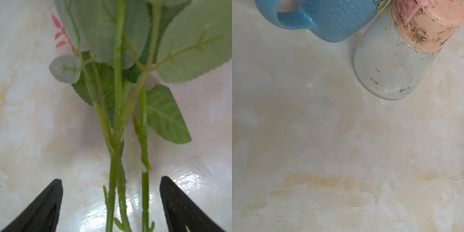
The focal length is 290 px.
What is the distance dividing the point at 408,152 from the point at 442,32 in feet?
0.392

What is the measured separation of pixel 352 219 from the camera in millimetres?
259

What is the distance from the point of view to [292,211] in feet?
0.829

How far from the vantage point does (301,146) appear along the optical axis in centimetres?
27.3

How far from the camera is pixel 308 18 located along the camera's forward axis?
0.284 metres

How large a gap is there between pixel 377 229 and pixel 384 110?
0.109m

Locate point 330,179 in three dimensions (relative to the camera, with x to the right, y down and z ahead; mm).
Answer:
(-13, 50, 268)

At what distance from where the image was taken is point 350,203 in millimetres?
264

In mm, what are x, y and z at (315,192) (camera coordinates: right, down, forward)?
(-24, 59, 262)

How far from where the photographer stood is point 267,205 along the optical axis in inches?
9.88

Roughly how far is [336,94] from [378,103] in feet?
0.129

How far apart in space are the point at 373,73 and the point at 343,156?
0.073 m

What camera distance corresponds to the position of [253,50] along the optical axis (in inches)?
11.54

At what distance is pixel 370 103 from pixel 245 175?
0.117 meters

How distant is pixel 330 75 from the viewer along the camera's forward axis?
303mm

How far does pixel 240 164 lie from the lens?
0.258 meters

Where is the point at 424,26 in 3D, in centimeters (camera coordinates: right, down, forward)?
(5.5, -6.2, 22.0)
